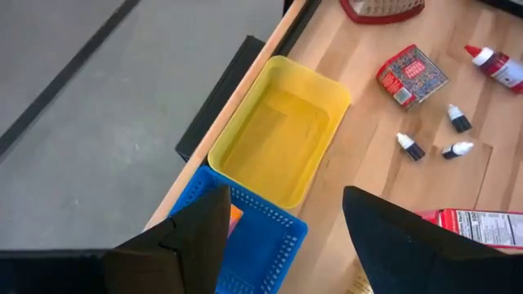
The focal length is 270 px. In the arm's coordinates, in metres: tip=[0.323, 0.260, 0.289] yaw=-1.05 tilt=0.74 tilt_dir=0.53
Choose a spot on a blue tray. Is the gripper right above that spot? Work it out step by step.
Blue tray: at (267, 236)
Where the gripper would land: (273, 241)
Offset right in the image ≈ -0.009 m
Offset up in the image ≈ 0.007 m
Image right, in the arm's axes = (cos(yaw), sin(yaw)) = (cos(-1.05), sin(-1.05)) = (0.498, -0.867)
Image up, in the arm's axes = (-sin(yaw), cos(yaw)) = (0.867, 0.498)
Move = offset right · image right + offset up · image up = -0.009 · (0.498, -0.867) + 0.007 · (0.867, 0.498) = (0.002, 0.011) m
New position = tip + move = (0.323, 0.260) + (0.002, 0.011) = (0.325, 0.271) m
Length of the move = √(0.002² + 0.011²) = 0.011 m
Lined up (within 0.02 m)? 0.011 < 0.02, so yes
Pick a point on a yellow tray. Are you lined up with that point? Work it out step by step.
Yellow tray: at (267, 150)
Where the gripper would land: (273, 241)
Offset right in the image ≈ -0.007 m
Offset up in the image ≈ 0.130 m
Image right, in the arm's axes = (cos(yaw), sin(yaw)) = (cos(-1.05), sin(-1.05)) = (0.498, -0.867)
Image up, in the arm's axes = (-sin(yaw), cos(yaw)) = (0.867, 0.498)
Move = offset right · image right + offset up · image up = -0.007 · (0.498, -0.867) + 0.130 · (0.867, 0.498) = (0.109, 0.071) m
New position = tip + move = (0.323, 0.260) + (0.109, 0.071) = (0.432, 0.331) m
Length of the move = √(0.109² + 0.071²) = 0.130 m
Lined up (within 0.02 m)? 0.130 ≥ 0.02, so no
